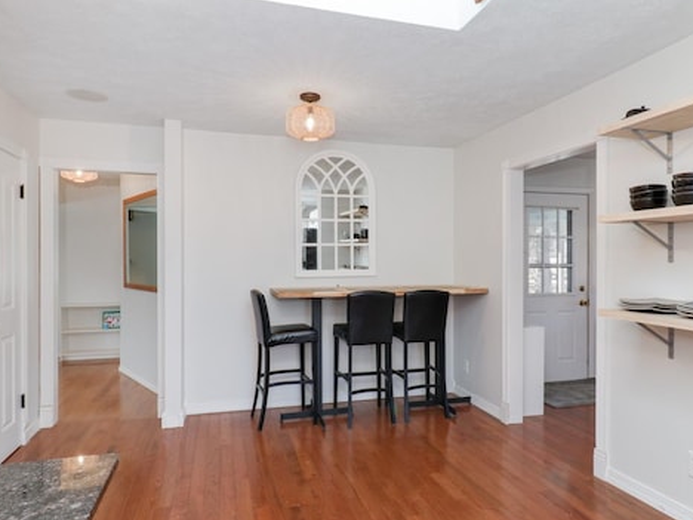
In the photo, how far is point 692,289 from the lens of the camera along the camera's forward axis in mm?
2263

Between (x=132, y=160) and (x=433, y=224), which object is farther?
(x=433, y=224)

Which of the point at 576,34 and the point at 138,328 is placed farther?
the point at 138,328

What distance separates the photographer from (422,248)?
4.52 m

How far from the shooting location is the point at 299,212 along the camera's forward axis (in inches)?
165

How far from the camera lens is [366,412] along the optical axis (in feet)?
13.1

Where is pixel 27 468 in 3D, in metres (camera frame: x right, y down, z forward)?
(-0.74, 0.48, 1.04)

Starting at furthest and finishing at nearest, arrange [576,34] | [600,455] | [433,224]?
1. [433,224]
2. [600,455]
3. [576,34]

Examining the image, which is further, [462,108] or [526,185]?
[526,185]

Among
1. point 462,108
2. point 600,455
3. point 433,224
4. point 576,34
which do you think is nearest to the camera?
point 576,34

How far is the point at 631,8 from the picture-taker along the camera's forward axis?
6.87ft

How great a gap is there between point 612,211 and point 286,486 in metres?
2.49

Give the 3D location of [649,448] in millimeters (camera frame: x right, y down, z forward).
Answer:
(1646, 1025, 2469)

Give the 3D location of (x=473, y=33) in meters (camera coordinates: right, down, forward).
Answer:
(0.62, -1.11, 2.32)

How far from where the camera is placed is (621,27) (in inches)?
88.9

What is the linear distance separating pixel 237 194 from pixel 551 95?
2546 millimetres

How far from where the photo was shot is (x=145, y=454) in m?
3.08

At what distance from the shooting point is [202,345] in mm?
3919

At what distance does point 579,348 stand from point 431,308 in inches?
90.4

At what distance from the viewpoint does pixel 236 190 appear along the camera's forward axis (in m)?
4.04

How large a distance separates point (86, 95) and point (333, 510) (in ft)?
9.95

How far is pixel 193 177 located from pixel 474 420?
3.11m

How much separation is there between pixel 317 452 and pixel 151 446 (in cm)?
119
